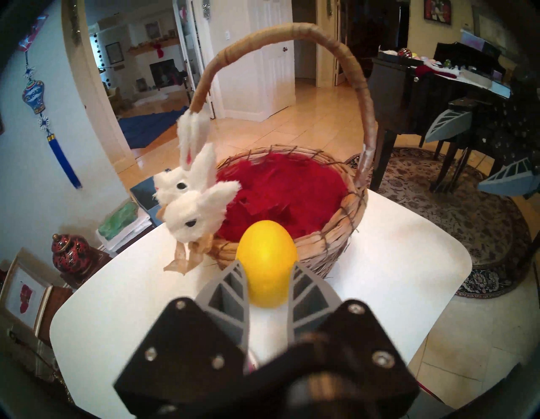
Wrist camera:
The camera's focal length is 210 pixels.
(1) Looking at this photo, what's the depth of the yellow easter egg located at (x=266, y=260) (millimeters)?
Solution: 116
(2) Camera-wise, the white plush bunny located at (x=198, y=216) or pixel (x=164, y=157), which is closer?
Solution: white plush bunny located at (x=198, y=216)
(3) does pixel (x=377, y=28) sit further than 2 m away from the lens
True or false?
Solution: true
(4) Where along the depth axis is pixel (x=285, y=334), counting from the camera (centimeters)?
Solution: 24.3
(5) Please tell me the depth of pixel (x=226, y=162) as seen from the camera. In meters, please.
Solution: 0.322
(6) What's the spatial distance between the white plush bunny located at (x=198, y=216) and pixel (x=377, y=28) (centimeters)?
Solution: 556.7
